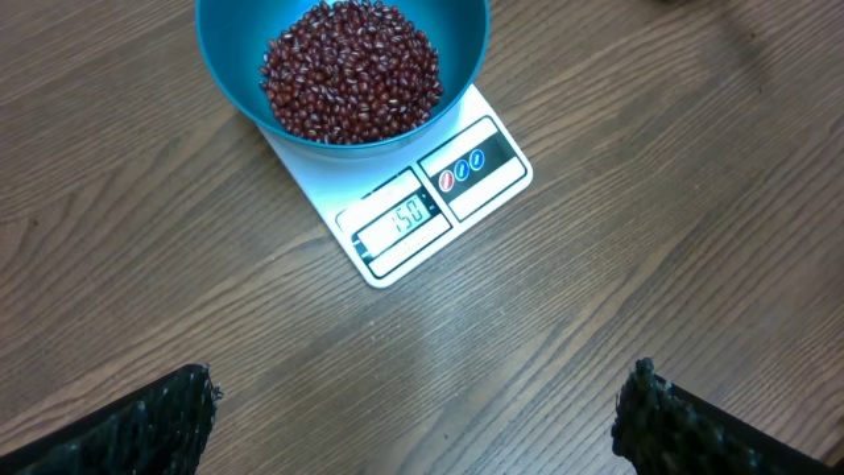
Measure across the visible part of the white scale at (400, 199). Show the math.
Physical size: about 15.1 cm
Opposite edges: (319, 212), (483, 97)
Size in the image = sqrt((483 - 319)^2 + (212 - 97)^2) = 200 px
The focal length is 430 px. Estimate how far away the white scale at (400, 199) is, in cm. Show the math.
Distance from the camera = focal length * physical size / size in the image = 430 * 15.1 / 200 = 32.5 cm
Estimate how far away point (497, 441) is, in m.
0.309
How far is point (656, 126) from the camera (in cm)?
35.9
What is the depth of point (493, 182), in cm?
32.4
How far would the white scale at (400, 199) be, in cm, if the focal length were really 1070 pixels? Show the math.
Distance from the camera = focal length * physical size / size in the image = 1070 * 15.1 / 200 = 80.8 cm
